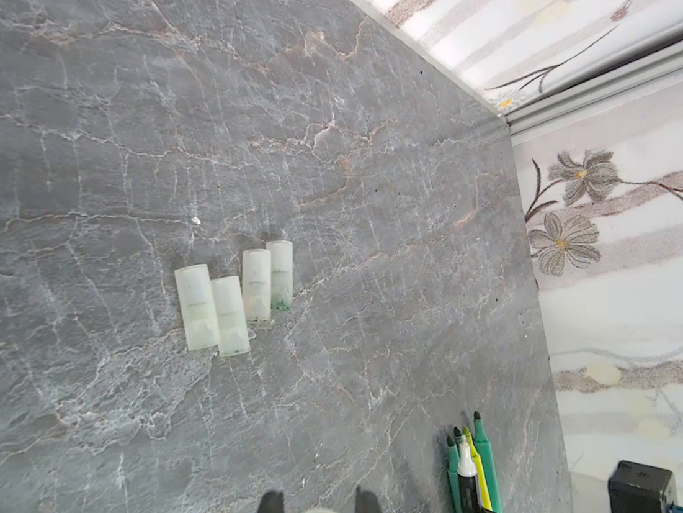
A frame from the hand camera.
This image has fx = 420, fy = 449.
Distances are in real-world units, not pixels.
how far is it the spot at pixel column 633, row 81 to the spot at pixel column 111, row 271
About 75.7cm, straight-line.
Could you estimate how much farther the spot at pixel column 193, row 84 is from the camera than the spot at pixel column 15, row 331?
by 8.1cm
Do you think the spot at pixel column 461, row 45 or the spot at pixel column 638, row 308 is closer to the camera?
The spot at pixel column 461, row 45 is nearer the lens.
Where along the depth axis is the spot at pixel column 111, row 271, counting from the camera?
Roughly 17.0cm from the viewpoint.
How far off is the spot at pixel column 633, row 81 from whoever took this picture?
It's roughly 65.2cm from the lens.
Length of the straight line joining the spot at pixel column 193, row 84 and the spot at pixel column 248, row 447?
Somewhere around 17.9cm.
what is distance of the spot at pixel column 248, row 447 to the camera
I'd estimate 20.5cm.
